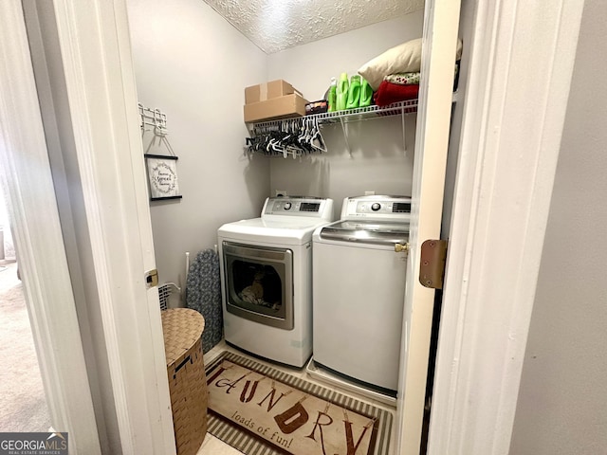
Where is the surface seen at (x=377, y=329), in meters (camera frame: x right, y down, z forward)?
(0.42, 0.58, 1.35)

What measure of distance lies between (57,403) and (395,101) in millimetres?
2068

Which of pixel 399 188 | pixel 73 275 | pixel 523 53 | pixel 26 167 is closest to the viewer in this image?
pixel 523 53

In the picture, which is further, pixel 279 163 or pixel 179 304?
pixel 279 163

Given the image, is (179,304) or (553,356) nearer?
(553,356)

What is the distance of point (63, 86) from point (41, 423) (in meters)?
1.63

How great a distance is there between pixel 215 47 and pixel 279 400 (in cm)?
243

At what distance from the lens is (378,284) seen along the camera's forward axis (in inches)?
51.5

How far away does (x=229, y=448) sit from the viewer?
3.81 ft

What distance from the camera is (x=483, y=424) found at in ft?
1.38

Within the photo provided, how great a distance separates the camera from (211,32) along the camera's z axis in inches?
68.1

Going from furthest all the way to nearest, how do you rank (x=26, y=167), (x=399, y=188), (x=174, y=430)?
(x=399, y=188) → (x=174, y=430) → (x=26, y=167)

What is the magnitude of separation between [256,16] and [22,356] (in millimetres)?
2971

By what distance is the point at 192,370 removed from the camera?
106cm

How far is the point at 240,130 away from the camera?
2064 mm

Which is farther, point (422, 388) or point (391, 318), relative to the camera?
point (391, 318)

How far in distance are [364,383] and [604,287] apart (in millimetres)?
1434

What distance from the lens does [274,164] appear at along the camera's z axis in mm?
2418

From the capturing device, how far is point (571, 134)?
0.33 metres

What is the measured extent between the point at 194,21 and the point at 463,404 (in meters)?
2.30

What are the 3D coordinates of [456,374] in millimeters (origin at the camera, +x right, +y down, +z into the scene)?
(274, 264, 429)

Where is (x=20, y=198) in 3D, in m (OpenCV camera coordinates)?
(-0.78, -0.08, 0.66)

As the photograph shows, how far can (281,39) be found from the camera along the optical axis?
6.75 feet
